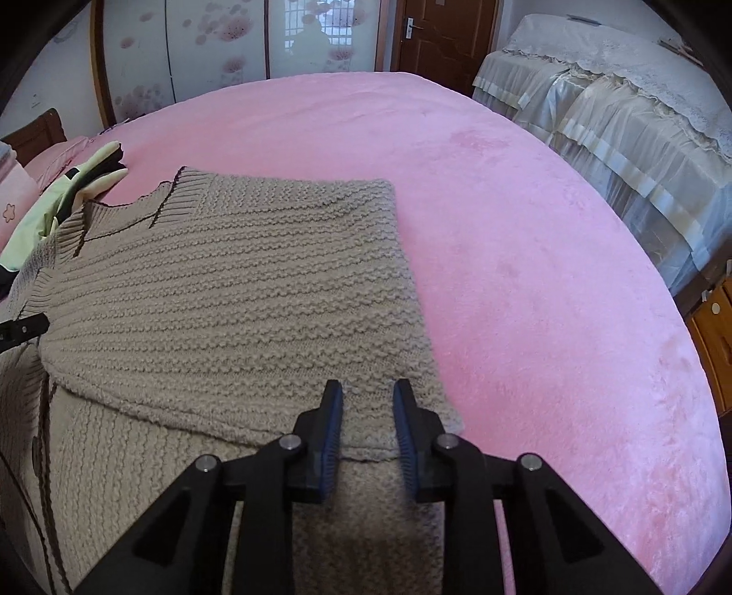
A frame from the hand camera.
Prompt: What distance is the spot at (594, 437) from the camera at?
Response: 10.9 cm

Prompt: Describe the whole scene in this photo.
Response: A gripper with two dark fingers reaches over a knitted garment in a bedroom, with a broad pink fuzzy surface spread out beyond it. In the background are frosted panels with a reddish blotchy pattern and a brown door. Something draped in white, lacy, ruffled cloth stands on the right.

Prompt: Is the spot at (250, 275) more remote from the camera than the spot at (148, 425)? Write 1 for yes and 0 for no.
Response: 1

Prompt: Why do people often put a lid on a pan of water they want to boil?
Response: A lid traps heat and steam, so the water boils sooner.

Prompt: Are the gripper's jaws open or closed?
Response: Open, with a gap between them.

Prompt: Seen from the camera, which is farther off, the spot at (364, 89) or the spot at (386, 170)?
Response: the spot at (364, 89)

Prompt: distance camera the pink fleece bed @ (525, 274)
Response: 17.4 cm

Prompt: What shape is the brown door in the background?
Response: The brown door looks rectangular, though only part of it is in view.

